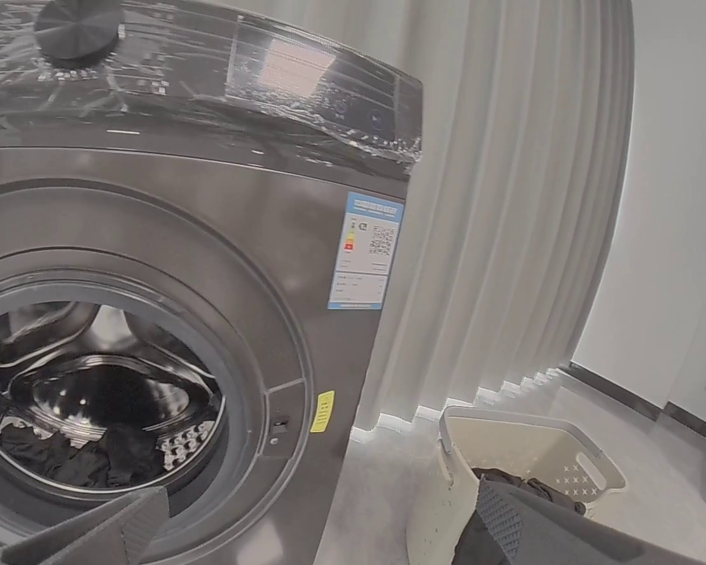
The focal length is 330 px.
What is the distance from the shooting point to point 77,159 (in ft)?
0.555

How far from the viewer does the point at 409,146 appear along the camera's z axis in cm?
29.7

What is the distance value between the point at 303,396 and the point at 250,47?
1.037 feet

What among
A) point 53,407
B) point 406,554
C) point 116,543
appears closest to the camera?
point 116,543

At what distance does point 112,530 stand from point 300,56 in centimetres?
30.0

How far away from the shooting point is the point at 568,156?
127.9 centimetres

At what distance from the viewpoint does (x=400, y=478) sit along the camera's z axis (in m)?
0.869

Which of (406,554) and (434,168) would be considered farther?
(434,168)

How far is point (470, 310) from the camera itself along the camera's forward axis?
1.172 meters

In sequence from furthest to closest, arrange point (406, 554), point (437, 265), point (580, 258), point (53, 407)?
point (580, 258) > point (437, 265) > point (406, 554) > point (53, 407)

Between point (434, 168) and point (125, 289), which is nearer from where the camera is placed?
point (125, 289)

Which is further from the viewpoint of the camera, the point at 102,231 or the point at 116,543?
the point at 102,231

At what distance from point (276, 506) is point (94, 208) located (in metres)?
0.381

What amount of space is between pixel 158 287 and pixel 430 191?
0.795m

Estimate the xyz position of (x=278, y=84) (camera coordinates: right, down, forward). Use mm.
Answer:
(-52, -149, 225)

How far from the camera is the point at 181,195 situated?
0.215 m

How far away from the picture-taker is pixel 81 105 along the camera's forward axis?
15.8 centimetres

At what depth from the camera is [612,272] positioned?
190.6 centimetres

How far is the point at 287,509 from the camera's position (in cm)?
36.0

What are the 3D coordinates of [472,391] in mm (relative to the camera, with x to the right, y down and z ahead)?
(531, 464, 1363)

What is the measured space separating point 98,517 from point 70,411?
618 millimetres

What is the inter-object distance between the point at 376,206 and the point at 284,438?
260mm

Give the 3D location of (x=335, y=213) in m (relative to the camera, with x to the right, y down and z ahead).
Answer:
(-0.015, -0.060, 0.285)
